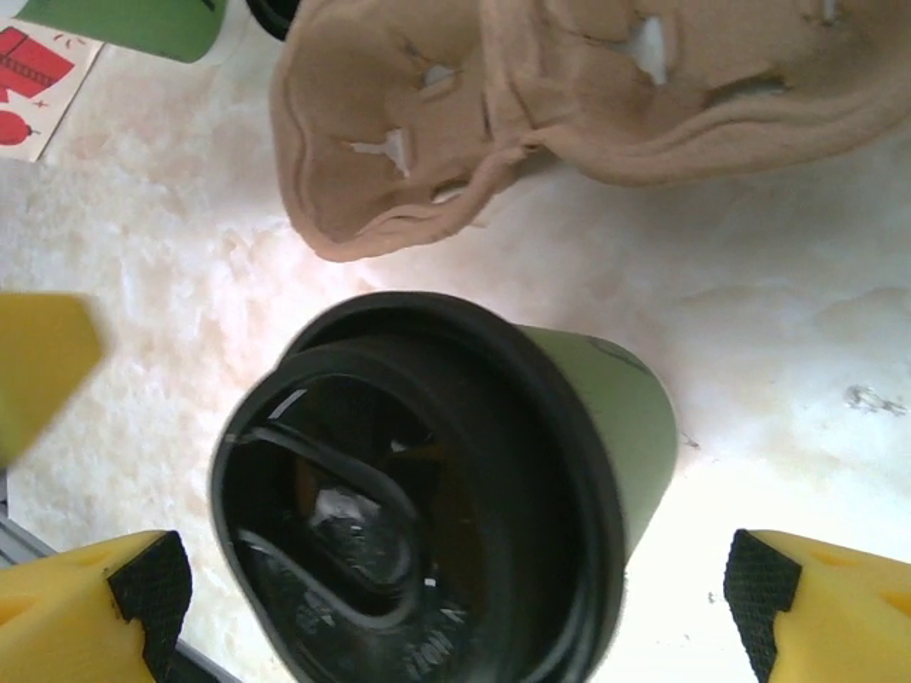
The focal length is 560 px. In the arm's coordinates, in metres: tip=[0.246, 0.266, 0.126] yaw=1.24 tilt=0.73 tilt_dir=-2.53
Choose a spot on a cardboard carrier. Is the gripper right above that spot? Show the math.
Cardboard carrier: pixel (570, 100)
Spot straight below the gripper: (464, 556)
Gap right in the image ≈ -0.016 m, after correcting for the viewing angle (in raw pixels, the point is right of the landing spot)
Gap up in the image ≈ 0.103 m
Image right, in the arm's axes = (cos(yaw), sin(yaw)) = (cos(1.24), sin(1.24)) = (0.325, 0.946)
Image up, in the arm's axes = (-sin(yaw), cos(yaw)) = (-0.946, 0.325)
Move = gap right × image right + gap up × image up = -0.016 × (0.325, 0.946) + 0.103 × (-0.946, 0.325) = (-0.103, 0.018) m
New position = tip + move = (0.246, 0.266) + (-0.103, 0.018) = (0.143, 0.284) m
Distance to move = √((-0.103)² + 0.018²) = 0.105 m
Lined up (within 0.02 m)? 0.105 ≥ 0.02, so no
